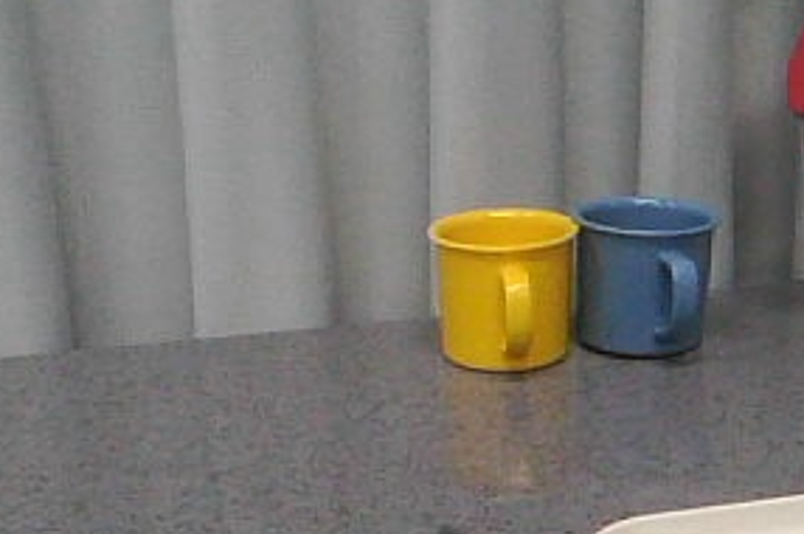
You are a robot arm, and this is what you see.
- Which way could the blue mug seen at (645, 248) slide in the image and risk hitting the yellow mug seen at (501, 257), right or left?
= left
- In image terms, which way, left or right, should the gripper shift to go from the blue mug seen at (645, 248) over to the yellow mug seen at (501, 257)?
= left
